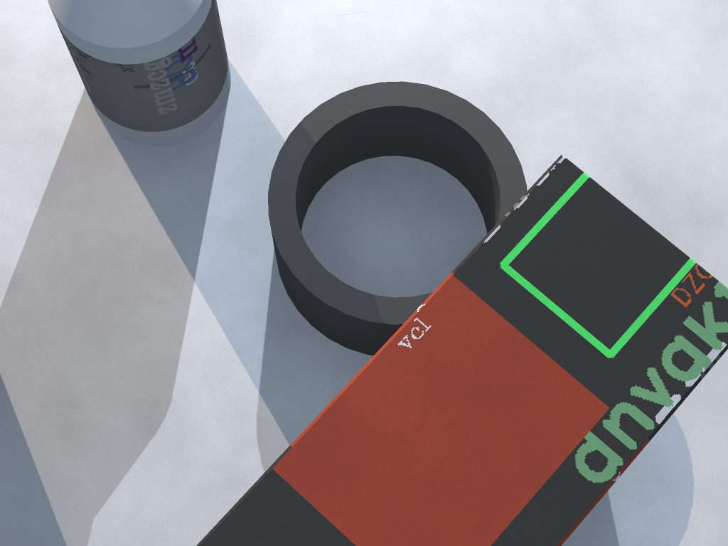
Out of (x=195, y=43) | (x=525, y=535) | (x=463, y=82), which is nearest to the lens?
(x=525, y=535)

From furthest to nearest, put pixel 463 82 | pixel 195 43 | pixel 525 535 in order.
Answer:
pixel 463 82, pixel 195 43, pixel 525 535

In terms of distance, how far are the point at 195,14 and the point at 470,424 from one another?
0.738 ft

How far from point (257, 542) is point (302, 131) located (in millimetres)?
230

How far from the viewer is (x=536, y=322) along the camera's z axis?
11.98 inches

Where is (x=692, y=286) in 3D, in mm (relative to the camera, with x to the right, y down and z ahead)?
(78, 3, 307)

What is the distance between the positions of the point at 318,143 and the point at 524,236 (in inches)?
7.58

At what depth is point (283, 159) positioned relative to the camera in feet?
1.59

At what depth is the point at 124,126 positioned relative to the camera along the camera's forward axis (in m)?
0.52

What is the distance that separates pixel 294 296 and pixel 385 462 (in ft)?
0.70

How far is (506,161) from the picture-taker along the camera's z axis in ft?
1.59

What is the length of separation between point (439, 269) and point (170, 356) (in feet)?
0.37

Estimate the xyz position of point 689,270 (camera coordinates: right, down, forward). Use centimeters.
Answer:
(7.7, -0.1, 30.9)

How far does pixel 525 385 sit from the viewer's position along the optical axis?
0.30 metres

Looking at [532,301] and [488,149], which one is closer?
[532,301]

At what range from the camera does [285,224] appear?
1.567 ft

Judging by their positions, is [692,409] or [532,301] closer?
[532,301]

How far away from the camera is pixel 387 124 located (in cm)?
50.8

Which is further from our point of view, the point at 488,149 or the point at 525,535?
the point at 488,149

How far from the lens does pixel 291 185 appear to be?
0.48 metres

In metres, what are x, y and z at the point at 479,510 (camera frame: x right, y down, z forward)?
(0.026, 0.053, 0.291)

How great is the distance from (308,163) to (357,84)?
0.228 ft

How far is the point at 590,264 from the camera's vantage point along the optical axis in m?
0.31
